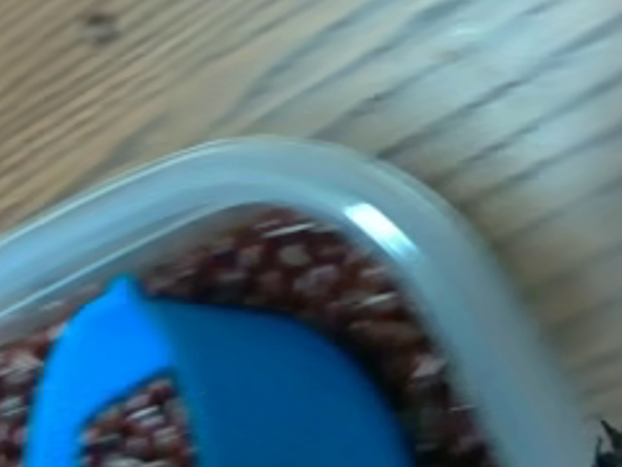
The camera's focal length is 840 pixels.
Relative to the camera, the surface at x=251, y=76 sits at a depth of 206 mm.
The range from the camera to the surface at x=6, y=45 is 226 mm.
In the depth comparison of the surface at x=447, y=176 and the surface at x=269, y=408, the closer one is the surface at x=269, y=408.
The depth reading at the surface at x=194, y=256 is 170 mm.
